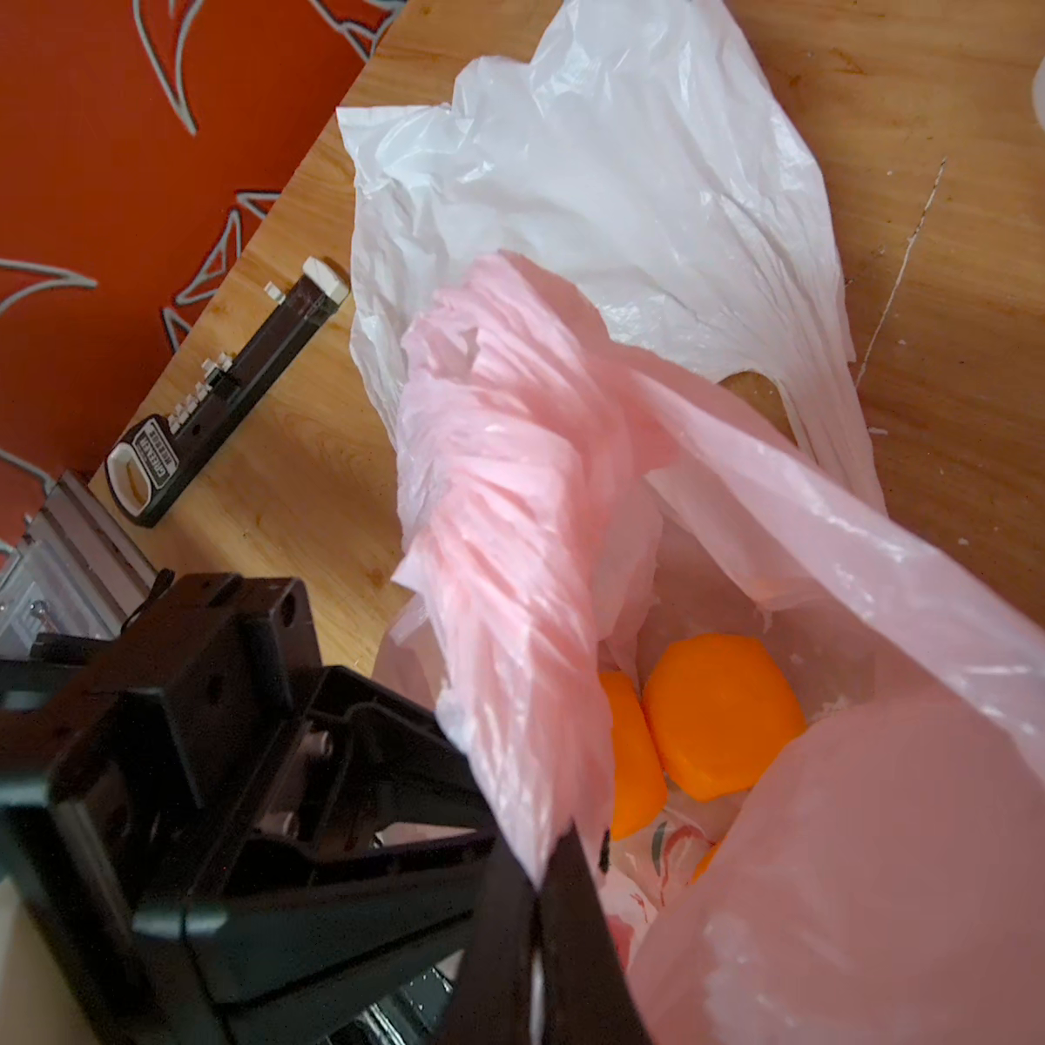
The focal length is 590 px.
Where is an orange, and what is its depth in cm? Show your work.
Position in the image: (723, 712)
Opposite edges: (654, 742), (785, 681)
Apparent size = √((785 − 654)² + (742 − 681)²) = 145 px
Real size ≈ 6.8 cm
Depth = focal length × real size / apparent size = 590 × 6.8 / 145 = 27.7 cm
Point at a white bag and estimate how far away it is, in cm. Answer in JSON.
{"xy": [623, 161], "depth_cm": 39.3}
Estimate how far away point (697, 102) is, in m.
0.348
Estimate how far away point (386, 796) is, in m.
0.160
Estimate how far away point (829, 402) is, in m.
0.309
